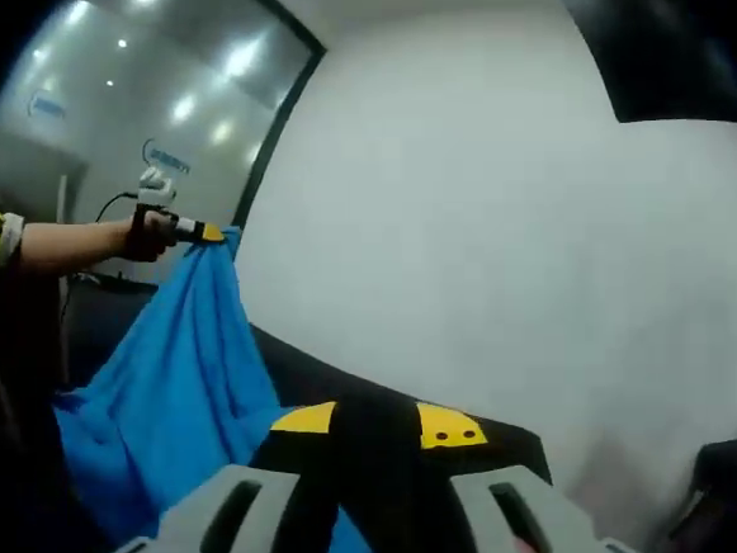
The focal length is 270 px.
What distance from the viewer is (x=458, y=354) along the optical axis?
1.943 feet

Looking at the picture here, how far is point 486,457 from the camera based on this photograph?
0.202 feet

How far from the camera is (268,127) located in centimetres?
108.3

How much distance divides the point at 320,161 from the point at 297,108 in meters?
0.48

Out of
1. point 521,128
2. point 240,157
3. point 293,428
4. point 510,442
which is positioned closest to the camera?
point 293,428

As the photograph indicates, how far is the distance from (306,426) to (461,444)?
0.179 ft

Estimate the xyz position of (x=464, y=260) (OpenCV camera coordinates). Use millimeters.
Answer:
(235, -40, 625)

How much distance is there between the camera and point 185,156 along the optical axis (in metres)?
0.80

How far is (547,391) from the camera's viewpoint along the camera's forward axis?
1.503ft

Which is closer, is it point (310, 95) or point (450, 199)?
point (450, 199)

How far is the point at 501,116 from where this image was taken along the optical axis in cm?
62.3

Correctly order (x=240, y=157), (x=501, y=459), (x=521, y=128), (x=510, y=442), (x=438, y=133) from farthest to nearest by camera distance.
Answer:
(x=240, y=157) > (x=438, y=133) > (x=521, y=128) > (x=510, y=442) > (x=501, y=459)

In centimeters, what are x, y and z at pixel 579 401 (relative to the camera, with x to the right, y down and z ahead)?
(46.6, 27.8, 40.9)

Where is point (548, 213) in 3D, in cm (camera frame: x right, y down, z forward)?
(43.0, -15.5, 52.6)

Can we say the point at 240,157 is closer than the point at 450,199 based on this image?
No

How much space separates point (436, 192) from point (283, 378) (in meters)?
0.61

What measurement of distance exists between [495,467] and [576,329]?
578 millimetres

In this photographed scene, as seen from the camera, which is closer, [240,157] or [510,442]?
[510,442]

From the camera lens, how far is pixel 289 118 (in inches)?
44.64

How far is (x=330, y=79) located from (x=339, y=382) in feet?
4.33

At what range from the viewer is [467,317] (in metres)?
0.60

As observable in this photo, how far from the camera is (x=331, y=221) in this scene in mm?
859

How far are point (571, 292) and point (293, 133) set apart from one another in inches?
48.20
